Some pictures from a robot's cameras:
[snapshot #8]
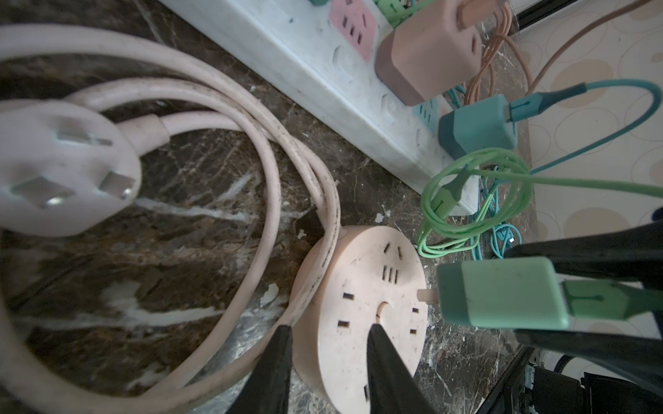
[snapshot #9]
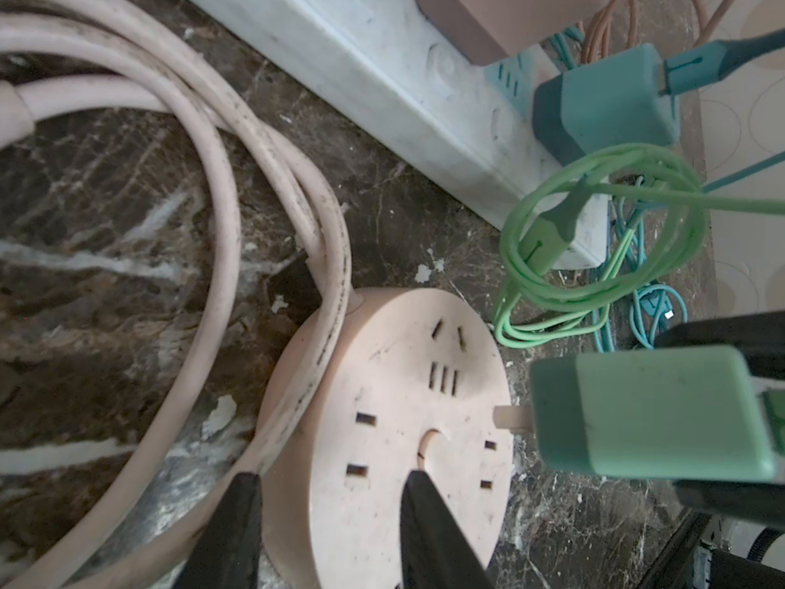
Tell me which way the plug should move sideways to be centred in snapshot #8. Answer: left
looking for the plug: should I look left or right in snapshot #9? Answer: right
